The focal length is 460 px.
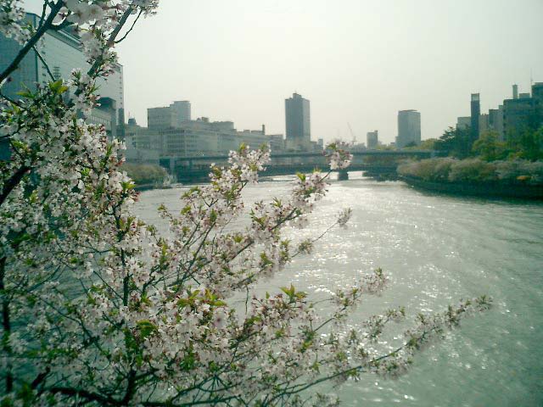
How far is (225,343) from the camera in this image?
3.28 metres

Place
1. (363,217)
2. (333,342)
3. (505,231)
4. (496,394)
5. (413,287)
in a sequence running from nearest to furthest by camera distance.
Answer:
(333,342) < (496,394) < (413,287) < (505,231) < (363,217)

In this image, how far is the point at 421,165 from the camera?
61.4 meters

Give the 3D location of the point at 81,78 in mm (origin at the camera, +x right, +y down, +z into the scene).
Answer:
(-1315, -864, 3154)

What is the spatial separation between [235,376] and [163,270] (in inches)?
44.1

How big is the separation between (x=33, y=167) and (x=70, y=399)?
1.76 meters

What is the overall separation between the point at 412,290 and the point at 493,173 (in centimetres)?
3631

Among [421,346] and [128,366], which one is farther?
[421,346]

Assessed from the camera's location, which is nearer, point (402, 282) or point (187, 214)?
point (187, 214)

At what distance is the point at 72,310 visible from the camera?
12.2 feet

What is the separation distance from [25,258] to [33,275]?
226 mm

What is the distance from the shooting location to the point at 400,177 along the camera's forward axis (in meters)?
74.3

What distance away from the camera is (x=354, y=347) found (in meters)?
5.07

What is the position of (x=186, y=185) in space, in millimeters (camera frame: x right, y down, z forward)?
(-13603, -2910, 72875)

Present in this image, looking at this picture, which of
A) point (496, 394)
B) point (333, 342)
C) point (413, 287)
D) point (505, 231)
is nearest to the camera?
point (333, 342)

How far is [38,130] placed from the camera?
2877 millimetres

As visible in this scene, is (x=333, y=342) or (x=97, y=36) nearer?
(x=97, y=36)

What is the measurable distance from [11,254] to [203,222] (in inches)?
67.9

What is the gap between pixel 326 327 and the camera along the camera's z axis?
432 inches

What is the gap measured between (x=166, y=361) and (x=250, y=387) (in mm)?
906

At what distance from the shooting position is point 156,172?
230ft

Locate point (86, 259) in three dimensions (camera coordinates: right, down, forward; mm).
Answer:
(-1955, 589, 4840)

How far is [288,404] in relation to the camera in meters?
4.37
